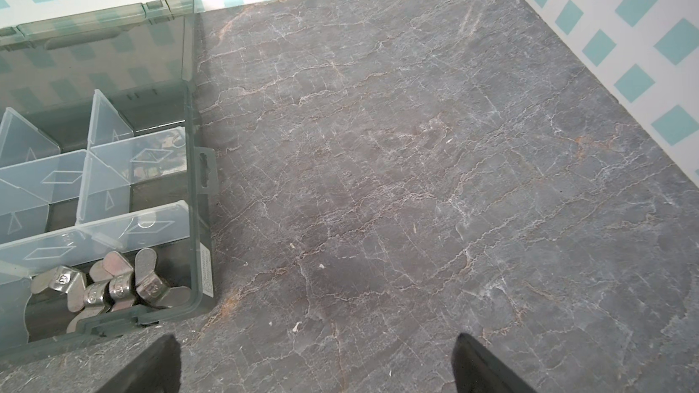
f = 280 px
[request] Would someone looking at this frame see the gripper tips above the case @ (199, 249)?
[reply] no
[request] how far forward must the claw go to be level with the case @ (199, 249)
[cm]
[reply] 9.8 cm
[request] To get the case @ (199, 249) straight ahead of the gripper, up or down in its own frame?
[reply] down
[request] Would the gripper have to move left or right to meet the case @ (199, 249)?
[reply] left
